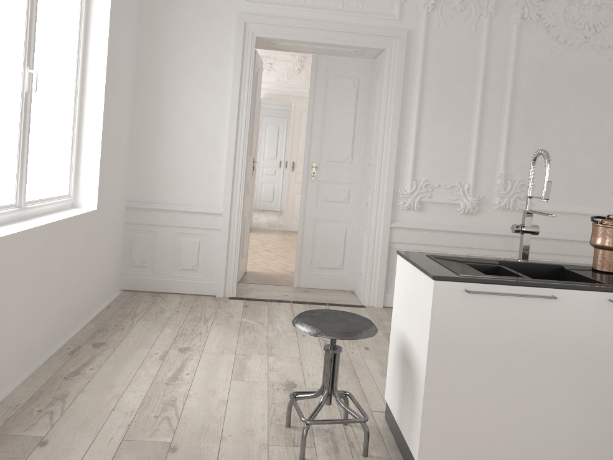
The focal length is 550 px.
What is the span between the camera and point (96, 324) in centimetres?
408

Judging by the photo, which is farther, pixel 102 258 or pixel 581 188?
pixel 581 188

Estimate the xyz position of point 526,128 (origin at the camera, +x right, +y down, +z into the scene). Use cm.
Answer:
(209, -97, 518)

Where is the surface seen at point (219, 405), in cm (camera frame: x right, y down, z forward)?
(-45, 91, 295)

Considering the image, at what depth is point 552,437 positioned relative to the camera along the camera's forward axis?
7.80 feet

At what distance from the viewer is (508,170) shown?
522cm

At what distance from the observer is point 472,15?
5009 millimetres

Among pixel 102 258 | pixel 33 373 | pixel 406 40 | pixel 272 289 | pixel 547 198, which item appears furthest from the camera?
pixel 272 289

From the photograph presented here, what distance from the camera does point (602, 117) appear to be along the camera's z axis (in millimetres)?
5222

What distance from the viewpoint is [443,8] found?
4.98m

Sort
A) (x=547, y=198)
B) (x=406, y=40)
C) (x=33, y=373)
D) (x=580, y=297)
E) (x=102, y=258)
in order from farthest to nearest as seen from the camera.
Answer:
(x=406, y=40) → (x=102, y=258) → (x=33, y=373) → (x=547, y=198) → (x=580, y=297)

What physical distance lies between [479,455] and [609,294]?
0.86m

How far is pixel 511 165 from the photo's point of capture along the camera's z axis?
17.1 feet

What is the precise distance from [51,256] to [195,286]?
74.9 inches

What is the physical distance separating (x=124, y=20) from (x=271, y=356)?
2.89m

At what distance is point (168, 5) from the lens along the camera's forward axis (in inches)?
189

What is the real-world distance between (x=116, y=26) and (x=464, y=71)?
10.2ft

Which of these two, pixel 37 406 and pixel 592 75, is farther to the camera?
pixel 592 75

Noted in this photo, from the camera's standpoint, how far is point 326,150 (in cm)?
565

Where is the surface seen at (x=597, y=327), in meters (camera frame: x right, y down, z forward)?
(1.21, 0.40, 2.33)

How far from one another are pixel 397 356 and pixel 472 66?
3.35 metres

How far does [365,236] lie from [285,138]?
9035 millimetres

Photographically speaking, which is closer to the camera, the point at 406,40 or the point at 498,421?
the point at 498,421
